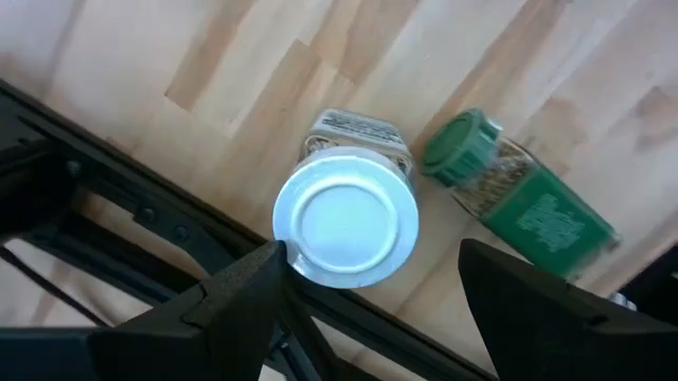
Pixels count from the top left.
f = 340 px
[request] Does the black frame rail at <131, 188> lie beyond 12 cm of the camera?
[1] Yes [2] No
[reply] [1]
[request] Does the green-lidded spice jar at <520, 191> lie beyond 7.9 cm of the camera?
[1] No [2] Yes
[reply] [2]
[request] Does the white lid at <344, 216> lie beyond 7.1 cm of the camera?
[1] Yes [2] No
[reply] [1]
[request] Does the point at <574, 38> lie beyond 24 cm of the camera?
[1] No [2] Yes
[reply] [1]
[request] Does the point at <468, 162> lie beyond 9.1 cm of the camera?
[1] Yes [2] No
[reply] [1]
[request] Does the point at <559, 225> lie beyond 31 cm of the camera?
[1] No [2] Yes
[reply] [1]
